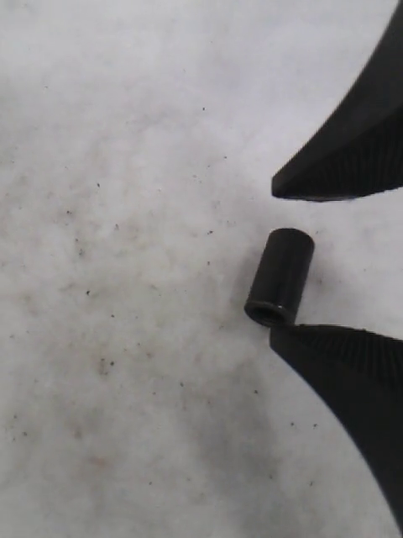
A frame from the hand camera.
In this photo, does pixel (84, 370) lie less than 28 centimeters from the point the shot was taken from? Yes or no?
yes

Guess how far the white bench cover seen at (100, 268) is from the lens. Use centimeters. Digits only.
16.2

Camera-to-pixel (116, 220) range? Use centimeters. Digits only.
17.4

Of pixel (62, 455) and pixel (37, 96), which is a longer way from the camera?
pixel (37, 96)

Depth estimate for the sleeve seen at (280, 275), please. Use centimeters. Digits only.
14.4

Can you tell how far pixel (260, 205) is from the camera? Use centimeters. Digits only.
17.8

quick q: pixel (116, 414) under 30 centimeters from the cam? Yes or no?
yes

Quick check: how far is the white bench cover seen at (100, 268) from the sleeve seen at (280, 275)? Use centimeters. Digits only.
6.8

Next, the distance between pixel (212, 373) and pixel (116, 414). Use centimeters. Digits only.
3.4

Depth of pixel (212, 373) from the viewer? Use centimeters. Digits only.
14.2

